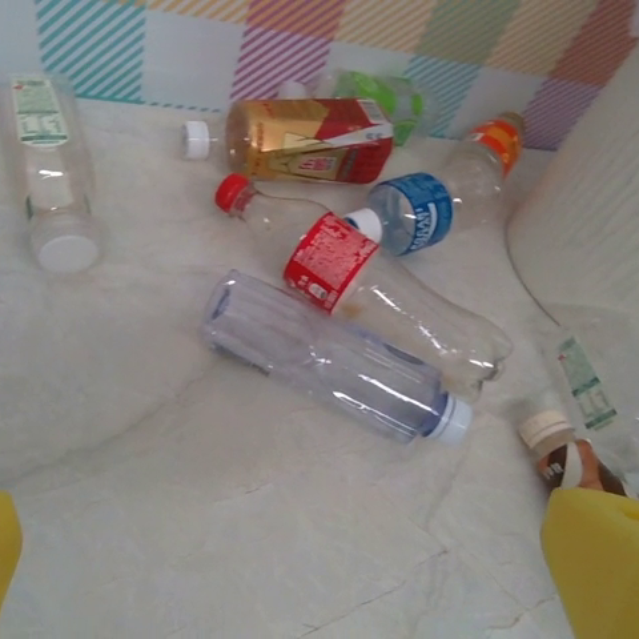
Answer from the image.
Prompt: left/right distance from the fingertips to the bluish cap at (x=453, y=422)
Reply in plain English.
Response: Approximately 11.1 centimeters right.

Prompt: Distance of the red-labelled bottle at (x=326, y=261) from the gripper fingertips? Reply in plain English.
Response: 28.2 centimeters.

Prompt: how far ahead along the gripper direction is the bluish cap at (x=453, y=422)
Reply in plain English.
Response: Something like 19.8 centimeters.

